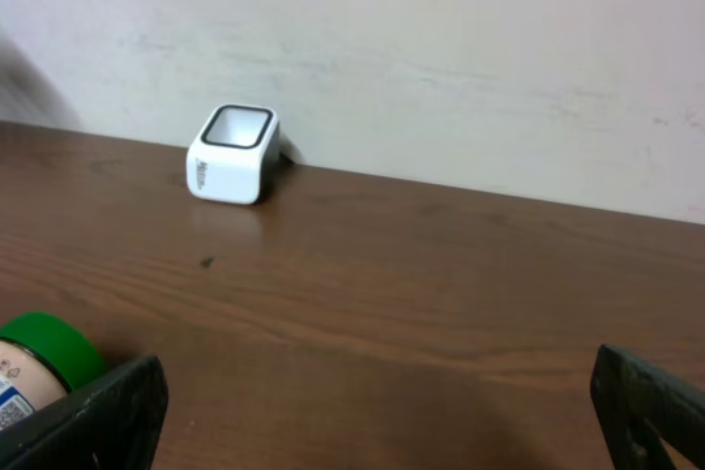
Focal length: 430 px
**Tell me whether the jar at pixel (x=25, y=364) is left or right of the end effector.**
left

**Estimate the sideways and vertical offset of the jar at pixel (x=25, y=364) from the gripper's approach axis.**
174 mm to the left, 77 mm down

